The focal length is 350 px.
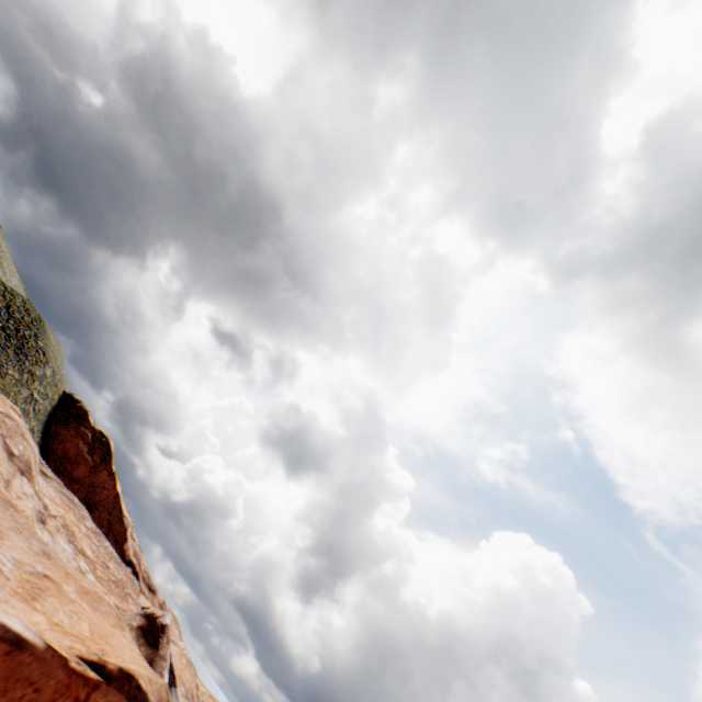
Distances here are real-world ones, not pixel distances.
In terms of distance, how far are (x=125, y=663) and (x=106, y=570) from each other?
25831 mm

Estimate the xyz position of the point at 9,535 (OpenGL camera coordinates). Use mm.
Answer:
(-12381, -6697, -12719)

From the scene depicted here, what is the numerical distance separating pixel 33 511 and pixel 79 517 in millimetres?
20810

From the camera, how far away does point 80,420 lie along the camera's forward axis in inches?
1966

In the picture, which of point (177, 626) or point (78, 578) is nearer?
point (78, 578)

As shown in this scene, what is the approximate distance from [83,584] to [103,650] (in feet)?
15.0

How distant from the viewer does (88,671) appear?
29.6 feet

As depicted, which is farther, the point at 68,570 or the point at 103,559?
the point at 103,559

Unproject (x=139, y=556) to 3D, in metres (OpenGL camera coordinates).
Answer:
(-30.79, -29.99, -51.19)

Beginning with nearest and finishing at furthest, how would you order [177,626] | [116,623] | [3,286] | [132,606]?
[116,623] < [132,606] < [3,286] < [177,626]

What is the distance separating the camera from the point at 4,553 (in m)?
10.7

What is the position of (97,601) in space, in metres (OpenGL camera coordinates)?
(-9.74, -9.61, -13.46)

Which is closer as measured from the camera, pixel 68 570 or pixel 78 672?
pixel 78 672

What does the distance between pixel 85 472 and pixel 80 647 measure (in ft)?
154

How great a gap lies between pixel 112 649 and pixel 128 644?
2176mm

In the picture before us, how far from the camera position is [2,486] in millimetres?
15680

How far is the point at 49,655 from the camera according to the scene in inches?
333

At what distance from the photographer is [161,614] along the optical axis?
25.3m

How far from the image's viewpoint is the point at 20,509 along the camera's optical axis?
15.5m

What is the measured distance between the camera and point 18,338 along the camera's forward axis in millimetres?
42375

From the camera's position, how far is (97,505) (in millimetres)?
46375

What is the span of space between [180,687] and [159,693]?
2599 centimetres

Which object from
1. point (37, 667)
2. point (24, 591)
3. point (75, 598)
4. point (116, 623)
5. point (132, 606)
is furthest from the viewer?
point (132, 606)
